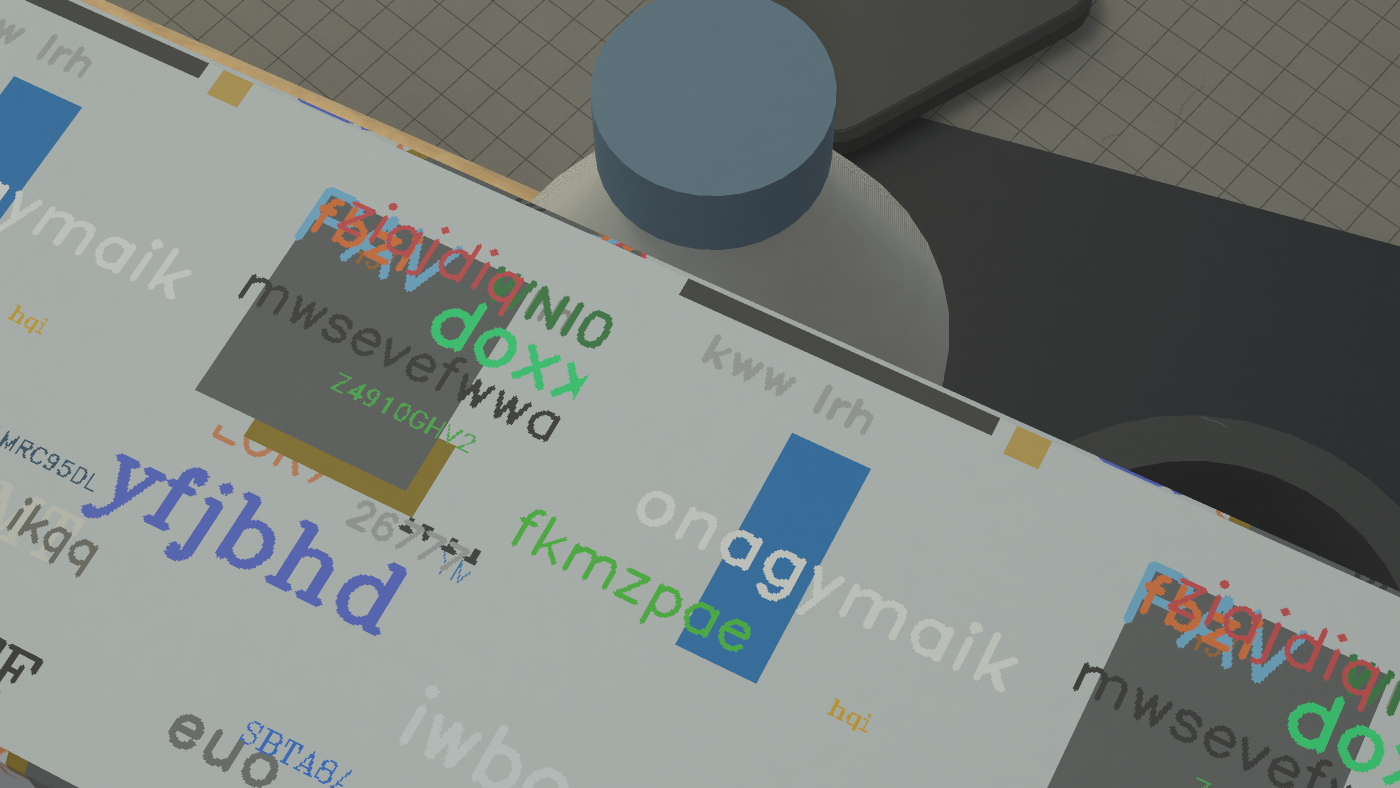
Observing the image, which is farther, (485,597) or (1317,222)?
(1317,222)

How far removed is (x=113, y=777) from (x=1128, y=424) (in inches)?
12.91

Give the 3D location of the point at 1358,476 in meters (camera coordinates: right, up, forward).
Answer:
(0.123, -0.015, 0.480)

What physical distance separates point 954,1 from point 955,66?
0.017 m

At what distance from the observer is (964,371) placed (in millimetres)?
517

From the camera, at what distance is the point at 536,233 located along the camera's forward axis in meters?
0.201

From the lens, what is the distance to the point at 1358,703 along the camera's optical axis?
7.23 inches

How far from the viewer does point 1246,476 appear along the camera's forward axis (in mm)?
484

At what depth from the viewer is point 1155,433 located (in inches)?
19.07

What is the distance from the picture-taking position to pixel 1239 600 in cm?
18.7

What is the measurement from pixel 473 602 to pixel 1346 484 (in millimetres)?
323

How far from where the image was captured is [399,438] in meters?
0.194

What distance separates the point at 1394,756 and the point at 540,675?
61 millimetres

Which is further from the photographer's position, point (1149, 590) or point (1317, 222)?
point (1317, 222)

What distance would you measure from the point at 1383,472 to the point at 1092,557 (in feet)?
1.100

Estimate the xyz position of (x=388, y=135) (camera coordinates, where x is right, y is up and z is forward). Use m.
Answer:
(-0.063, 0.052, 0.516)

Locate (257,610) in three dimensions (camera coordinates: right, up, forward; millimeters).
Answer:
(-32, -16, 187)

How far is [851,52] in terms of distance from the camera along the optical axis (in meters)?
0.542

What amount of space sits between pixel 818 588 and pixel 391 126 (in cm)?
37.3

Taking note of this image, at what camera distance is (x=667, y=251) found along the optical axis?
1.063ft

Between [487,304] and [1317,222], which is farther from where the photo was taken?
[1317,222]
